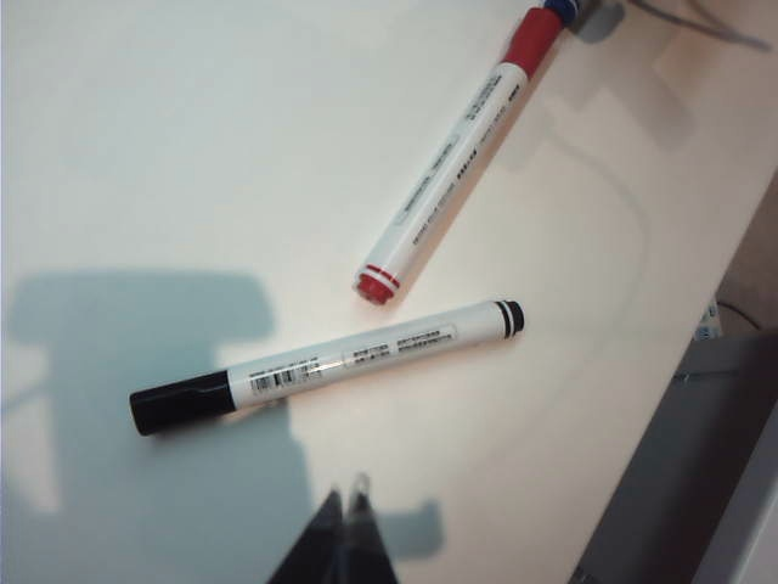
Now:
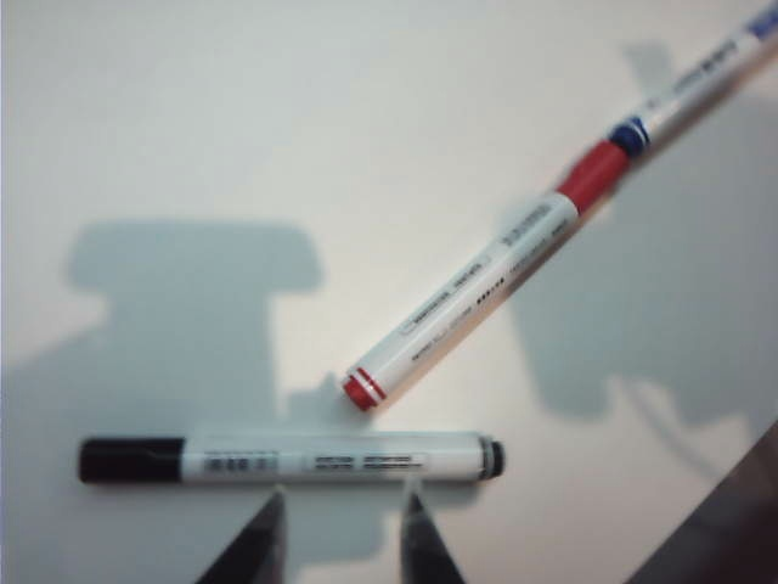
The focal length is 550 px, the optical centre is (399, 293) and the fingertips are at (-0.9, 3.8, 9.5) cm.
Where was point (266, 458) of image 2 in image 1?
[308, 365]
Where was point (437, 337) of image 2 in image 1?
[430, 218]
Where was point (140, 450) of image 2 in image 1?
[187, 389]
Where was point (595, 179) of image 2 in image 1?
[535, 43]
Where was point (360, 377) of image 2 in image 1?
[371, 272]
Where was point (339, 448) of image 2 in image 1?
[372, 340]
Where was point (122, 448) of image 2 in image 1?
[170, 389]
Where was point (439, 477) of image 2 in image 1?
[470, 341]
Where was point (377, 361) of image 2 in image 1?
[383, 254]
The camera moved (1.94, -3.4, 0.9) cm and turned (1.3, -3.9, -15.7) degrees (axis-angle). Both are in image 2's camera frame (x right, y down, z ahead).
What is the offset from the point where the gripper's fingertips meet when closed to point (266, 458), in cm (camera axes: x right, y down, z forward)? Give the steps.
In image 1: (308, 365)
Lens distortion: small
Without the rotation = (308, 365) rotated by (-1.3, 3.9, 15.7) degrees = (328, 355)
Shift in y = 355 - 458 = -103 px
Pixels from centre = 355 - 293 = 62 px
Depth = (focal length * move down - pixels from centre * move ahead) / shift = (550 * (-3.4) - 62 * 0.9) / (-103) = (-1870 - 55.8) / (-103) = -1925.8 / (-103) = 18.7 cm
Right of the camera = (x - centre x) * depth / focal length = (266 - 399) * 18.7 / 550 = -4.5 cm
Down from the camera = (y - centre y) * depth / focal length = (458 - 293) * 18.7 / 550 = 5.6 cm
Offset = (right, down, depth) - fingertips = (-4.5, 5.6, 18.7) - (-0.9, 3.8, 9.5) = (-3.6, 1.8, 9.2) cm
Between the fingers? no
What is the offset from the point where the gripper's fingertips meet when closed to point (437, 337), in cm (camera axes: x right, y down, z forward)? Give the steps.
In image 1: (430, 218)
Lens distortion: small
Without the rotation = (430, 218) rotated by (-1.3, 3.9, 15.7) degrees = (485, 246)
Shift in y = 246 - 337 = -91 px
Pixels from centre = 246 - 293 = -47 px
Depth = (focal length * move down - pixels from centre * move ahead) / shift = (550 * (-3.4) - (-47) * 0.9) / (-91) = (-1870 - (-42.3)) / (-91) = -1827.7 / (-91) = 20.1 cm
Right of the camera = (x - centre x) * depth / focal length = (437 - 399) * 20.1 / 550 = 1.4 cm
Down from the camera = (y - centre y) * depth / focal length = (337 - 293) * 20.1 / 550 = 1.6 cm
Offset = (right, down, depth) - fingertips = (1.4, 1.6, 20.1) - (-0.9, 3.8, 9.5) = (2.3, -2.2, 10.6) cm
Between the fingers? no
